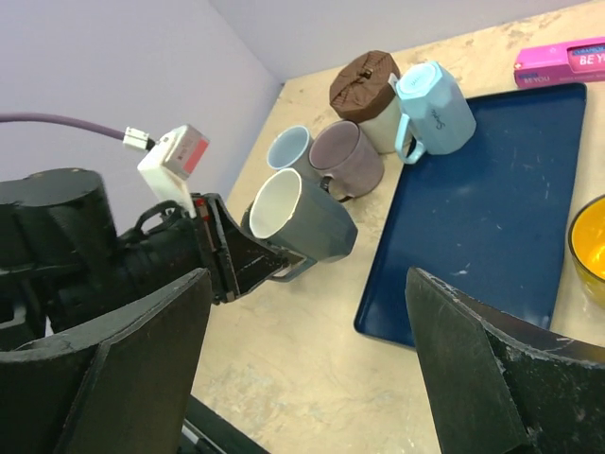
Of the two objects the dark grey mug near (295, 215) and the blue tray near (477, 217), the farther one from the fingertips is the blue tray.
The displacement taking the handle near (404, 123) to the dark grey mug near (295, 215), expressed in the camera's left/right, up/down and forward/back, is 14 cm to the left, 13 cm down and 12 cm back.
